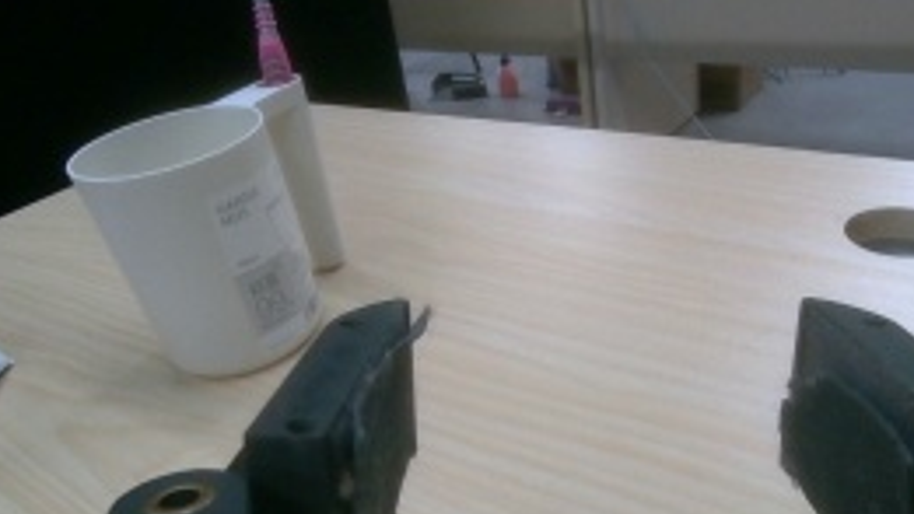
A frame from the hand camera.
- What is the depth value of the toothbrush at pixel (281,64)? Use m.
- ~0.352 meters.
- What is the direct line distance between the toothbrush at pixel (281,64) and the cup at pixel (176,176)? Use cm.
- ~10.3 centimeters.
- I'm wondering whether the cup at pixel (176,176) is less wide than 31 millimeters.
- Nope.
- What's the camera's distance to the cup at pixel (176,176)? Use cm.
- ~27.3 centimeters.
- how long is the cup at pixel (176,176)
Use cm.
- ~11.7 centimeters.
